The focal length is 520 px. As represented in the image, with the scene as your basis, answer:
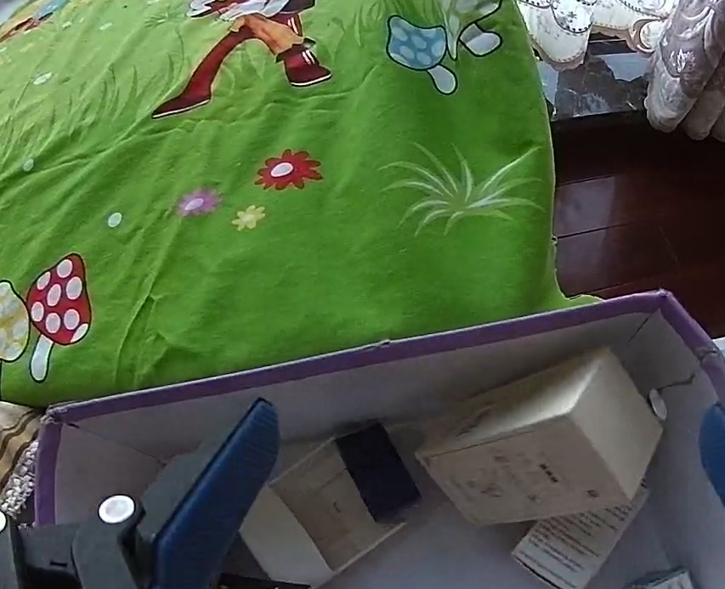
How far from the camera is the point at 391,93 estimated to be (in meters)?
0.265

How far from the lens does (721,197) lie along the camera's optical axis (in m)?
0.861

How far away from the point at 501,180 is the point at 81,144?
280 mm

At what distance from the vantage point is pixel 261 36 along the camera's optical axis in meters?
0.334

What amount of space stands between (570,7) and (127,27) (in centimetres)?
73.7

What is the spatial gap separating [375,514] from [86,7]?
21.04 inches

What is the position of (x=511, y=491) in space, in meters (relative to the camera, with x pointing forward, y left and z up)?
(0.212, -0.061, -0.088)

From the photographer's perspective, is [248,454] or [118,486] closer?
[248,454]

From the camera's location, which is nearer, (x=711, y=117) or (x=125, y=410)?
(x=125, y=410)

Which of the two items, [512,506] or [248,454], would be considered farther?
[512,506]

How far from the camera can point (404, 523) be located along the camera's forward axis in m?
0.267

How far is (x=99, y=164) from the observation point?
0.296 metres

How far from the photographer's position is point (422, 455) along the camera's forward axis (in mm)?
241

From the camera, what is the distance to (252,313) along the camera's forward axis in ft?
0.755

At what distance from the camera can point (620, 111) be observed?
91.0cm

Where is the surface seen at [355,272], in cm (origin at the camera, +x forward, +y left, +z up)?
(23.0, 0.3, 1.0)

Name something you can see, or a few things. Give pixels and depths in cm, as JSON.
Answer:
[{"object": "purple-rimmed box", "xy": [348, 361], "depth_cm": 20.6}, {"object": "green bedspread", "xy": [184, 196], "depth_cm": 27.1}]

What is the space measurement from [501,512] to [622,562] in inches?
3.57
